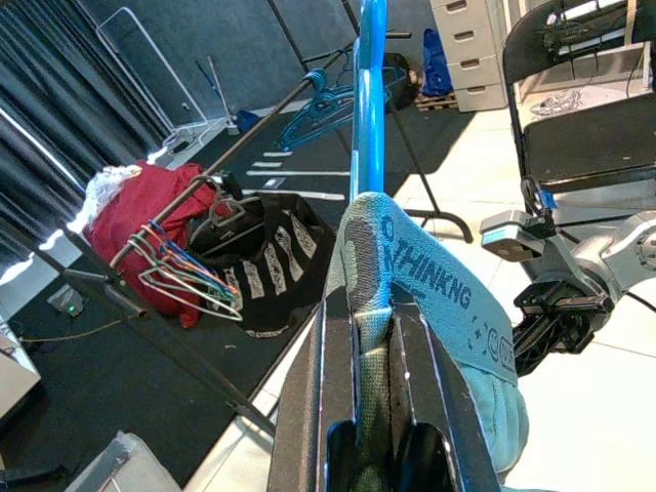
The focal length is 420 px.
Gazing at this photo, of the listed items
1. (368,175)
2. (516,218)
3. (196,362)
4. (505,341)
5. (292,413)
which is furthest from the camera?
(196,362)

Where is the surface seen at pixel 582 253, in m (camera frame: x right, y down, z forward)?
(0.255, 0.009, 0.418)

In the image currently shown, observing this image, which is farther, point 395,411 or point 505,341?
point 505,341

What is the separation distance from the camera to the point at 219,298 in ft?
2.890

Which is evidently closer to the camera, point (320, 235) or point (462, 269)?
point (462, 269)

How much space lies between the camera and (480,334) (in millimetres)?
154

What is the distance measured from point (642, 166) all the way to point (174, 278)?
3.688 feet

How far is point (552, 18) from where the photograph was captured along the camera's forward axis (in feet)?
3.453

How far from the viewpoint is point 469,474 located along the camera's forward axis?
0.063 metres

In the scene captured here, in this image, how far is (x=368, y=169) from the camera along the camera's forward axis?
11.9cm

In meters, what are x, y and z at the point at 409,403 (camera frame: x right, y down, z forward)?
(0.013, 0.027, 0.070)

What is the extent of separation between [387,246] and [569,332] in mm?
347

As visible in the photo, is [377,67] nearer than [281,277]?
Yes

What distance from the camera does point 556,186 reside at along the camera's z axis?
1114mm

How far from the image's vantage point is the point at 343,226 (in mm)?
108

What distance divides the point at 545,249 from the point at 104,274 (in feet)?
2.514

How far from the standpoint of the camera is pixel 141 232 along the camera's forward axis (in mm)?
869

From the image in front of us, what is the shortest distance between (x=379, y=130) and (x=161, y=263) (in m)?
0.841

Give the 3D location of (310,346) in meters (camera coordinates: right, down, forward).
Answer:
(-0.004, 0.021, 0.084)

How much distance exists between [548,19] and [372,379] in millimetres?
1268

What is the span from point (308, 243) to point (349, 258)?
0.952 meters

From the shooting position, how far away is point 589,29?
103.0cm

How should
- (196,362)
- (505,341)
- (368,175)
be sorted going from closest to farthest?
(368,175)
(505,341)
(196,362)
